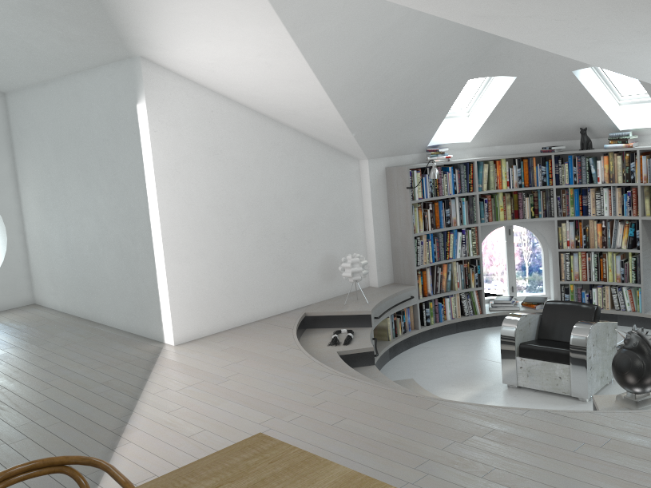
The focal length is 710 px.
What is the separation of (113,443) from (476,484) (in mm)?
2274

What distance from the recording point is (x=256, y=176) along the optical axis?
7063 millimetres

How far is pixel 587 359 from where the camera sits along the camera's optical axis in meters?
6.08

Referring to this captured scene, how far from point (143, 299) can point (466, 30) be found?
3.90 metres

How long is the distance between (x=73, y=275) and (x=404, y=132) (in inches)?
158

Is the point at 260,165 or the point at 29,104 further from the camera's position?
the point at 29,104

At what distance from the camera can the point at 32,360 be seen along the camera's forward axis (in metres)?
6.47

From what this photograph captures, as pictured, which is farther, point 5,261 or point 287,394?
point 5,261

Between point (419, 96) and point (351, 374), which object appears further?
point (419, 96)

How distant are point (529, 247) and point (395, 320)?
18554 millimetres

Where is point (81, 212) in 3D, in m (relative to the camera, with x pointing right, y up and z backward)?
(-2.58, 0.33, -7.53)

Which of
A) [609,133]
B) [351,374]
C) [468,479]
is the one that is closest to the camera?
[468,479]

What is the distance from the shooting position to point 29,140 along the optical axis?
826cm

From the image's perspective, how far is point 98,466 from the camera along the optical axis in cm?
256

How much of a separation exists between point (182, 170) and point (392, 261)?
2.92m

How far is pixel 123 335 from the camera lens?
705 centimetres

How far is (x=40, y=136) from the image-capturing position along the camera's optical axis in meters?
8.01

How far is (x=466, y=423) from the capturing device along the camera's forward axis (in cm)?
430

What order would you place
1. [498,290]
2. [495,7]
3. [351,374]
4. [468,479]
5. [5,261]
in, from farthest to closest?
[498,290] > [5,261] > [351,374] > [495,7] > [468,479]

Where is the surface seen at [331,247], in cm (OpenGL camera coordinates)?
(6, -3, -781)

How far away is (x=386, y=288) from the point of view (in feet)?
26.5

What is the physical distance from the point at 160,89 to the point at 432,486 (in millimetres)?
4246

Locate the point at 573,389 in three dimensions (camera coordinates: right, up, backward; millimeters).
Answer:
(2171, -1269, -6200)
